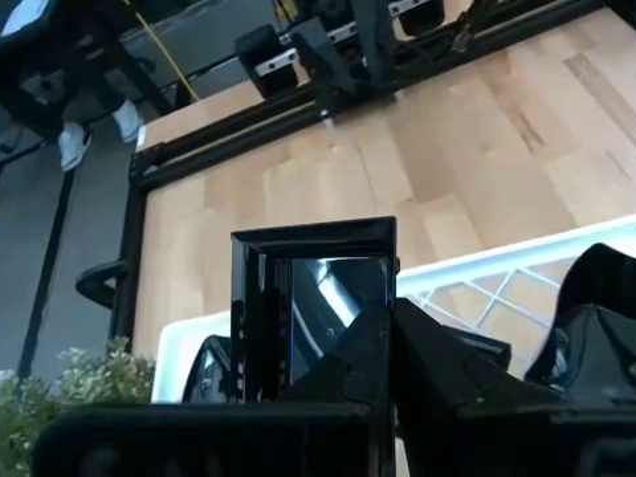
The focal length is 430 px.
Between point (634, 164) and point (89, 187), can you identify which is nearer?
point (634, 164)

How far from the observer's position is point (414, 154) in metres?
0.536

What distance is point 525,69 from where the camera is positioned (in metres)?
0.539

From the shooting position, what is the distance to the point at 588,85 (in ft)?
1.604

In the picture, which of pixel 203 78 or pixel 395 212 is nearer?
pixel 395 212

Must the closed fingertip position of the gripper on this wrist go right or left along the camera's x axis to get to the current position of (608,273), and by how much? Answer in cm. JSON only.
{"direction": "right", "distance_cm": 13.1}

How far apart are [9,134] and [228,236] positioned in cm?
329.2

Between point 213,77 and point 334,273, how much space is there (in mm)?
2530

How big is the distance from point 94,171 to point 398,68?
2347mm

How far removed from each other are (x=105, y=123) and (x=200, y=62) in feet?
2.378

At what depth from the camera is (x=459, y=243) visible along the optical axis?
0.447 metres

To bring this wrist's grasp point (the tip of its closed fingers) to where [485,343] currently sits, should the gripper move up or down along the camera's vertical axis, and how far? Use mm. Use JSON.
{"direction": "down", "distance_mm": 36}

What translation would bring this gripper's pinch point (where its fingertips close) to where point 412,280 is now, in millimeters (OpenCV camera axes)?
(45, 8, 173)

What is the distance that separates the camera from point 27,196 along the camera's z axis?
2.634 metres

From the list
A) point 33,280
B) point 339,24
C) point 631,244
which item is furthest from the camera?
point 33,280

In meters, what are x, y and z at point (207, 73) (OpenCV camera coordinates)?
(-0.618, -0.930, 2.475)

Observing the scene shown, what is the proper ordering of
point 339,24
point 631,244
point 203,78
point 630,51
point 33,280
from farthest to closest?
1. point 203,78
2. point 33,280
3. point 630,51
4. point 339,24
5. point 631,244

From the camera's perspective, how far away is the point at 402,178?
1.714ft

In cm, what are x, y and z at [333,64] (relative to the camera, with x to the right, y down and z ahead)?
(1.4, -15.4, 38.0)

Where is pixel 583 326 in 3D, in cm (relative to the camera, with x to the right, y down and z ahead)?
(13.9, 4.6, 21.3)

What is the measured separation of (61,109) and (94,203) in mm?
797

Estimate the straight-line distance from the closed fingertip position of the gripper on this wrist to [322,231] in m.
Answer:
0.031

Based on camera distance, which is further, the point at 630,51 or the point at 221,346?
the point at 630,51

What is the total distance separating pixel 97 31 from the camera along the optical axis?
79.32 inches

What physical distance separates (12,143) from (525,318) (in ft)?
11.776

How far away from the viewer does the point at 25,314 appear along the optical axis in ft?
6.776

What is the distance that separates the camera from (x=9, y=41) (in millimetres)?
1742
